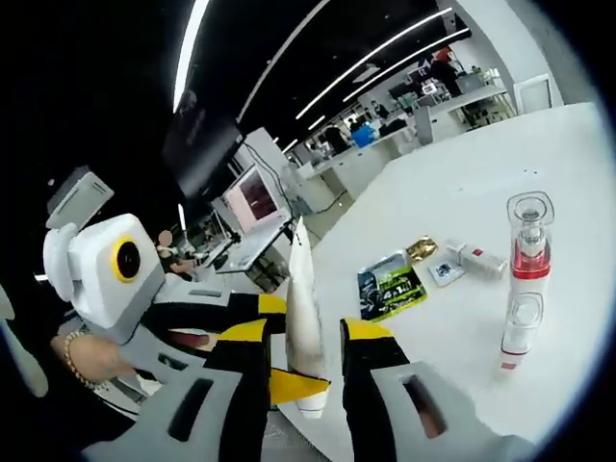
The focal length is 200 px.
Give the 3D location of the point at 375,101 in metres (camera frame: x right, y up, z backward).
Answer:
(2.003, 3.686, -4.649)

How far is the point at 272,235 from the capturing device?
0.691 metres

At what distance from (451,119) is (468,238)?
2.120 metres

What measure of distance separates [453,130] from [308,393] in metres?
2.438

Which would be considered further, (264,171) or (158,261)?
(264,171)

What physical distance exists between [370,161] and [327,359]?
8.670 ft

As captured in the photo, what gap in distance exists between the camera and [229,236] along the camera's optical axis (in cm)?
142.2

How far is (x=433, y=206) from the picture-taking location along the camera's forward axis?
43.7cm

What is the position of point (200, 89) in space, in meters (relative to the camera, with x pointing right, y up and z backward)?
(-0.348, 0.475, -0.491)

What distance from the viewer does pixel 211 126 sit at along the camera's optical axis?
0.559 metres

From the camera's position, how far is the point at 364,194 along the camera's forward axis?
0.866 meters

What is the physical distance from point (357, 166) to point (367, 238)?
2.429m

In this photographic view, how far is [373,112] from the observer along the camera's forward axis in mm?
4814

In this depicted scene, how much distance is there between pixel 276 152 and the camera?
15.323ft

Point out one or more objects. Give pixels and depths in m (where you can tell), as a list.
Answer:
- white table (558, 173)
- red band (531, 273)
- small white tube (478, 258): 0.206 m
- small white bottle (518, 327)

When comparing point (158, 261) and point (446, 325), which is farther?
point (446, 325)

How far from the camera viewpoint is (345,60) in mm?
3359
